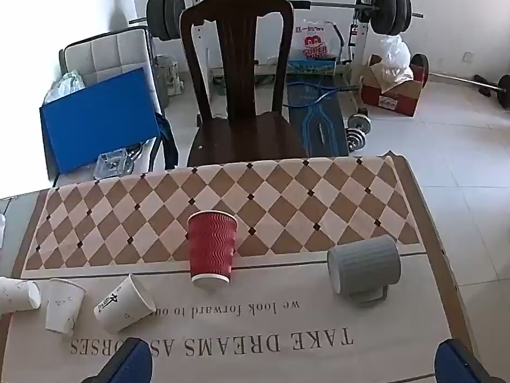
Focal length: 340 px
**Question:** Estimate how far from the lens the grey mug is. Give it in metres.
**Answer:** Approx. 0.517 meters.

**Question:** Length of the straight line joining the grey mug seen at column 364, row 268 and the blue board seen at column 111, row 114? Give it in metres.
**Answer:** Approx. 1.142 meters.

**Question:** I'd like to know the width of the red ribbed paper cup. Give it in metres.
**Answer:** Approx. 0.073 meters.

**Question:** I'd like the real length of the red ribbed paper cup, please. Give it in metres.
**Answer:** Approx. 0.128 meters.

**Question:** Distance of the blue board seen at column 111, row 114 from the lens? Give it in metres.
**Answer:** Approx. 1.107 meters.

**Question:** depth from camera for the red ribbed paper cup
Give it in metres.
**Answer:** Approx. 0.541 meters.

